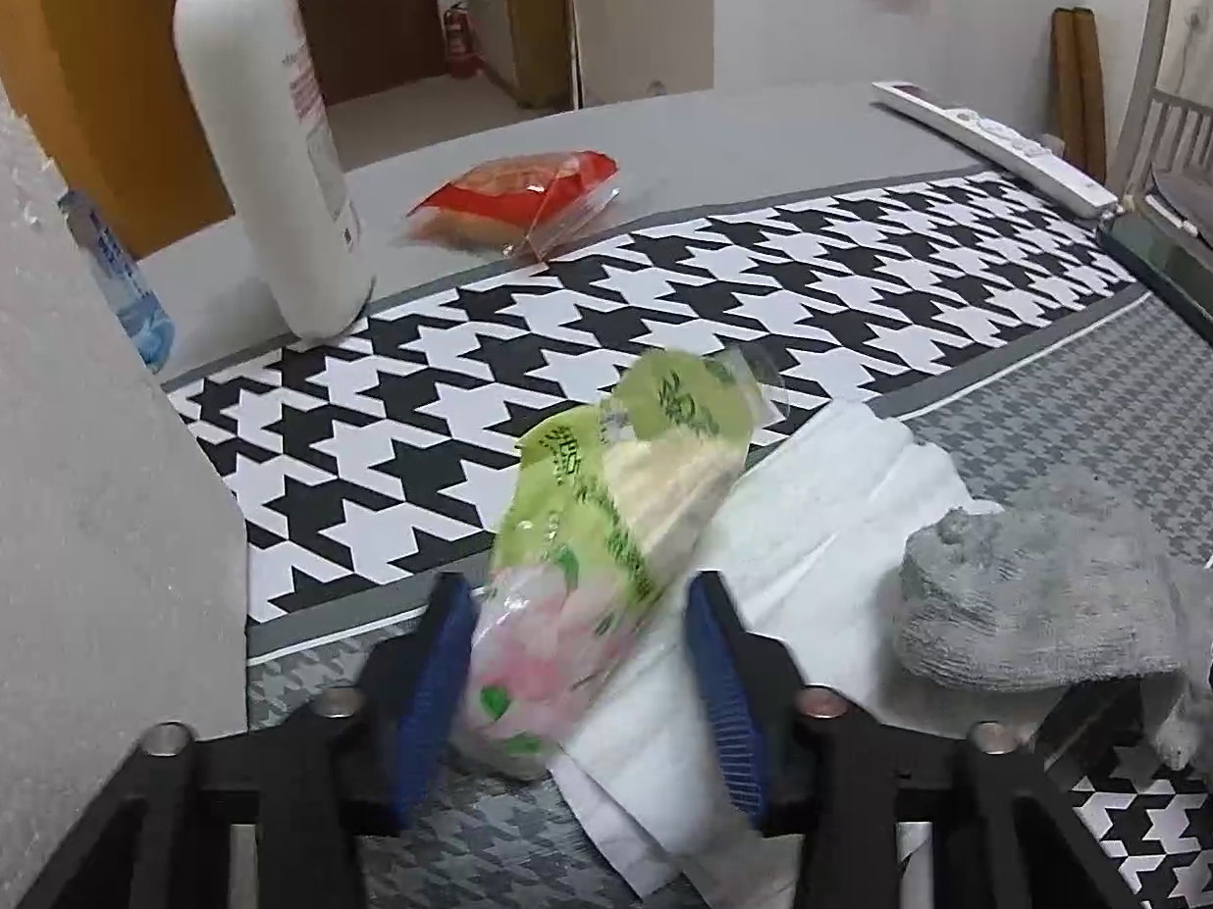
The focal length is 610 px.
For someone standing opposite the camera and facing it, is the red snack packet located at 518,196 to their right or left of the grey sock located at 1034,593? Right.
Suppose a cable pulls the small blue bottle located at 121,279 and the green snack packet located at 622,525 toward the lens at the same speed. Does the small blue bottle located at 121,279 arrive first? No.
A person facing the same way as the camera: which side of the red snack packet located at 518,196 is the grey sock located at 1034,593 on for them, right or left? Right.
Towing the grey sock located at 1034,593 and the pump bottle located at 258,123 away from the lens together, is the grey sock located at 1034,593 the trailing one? Yes.
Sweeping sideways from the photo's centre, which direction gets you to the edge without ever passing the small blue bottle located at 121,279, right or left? Right.
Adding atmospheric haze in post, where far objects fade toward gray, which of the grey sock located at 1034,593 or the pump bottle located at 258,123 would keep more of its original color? The grey sock.
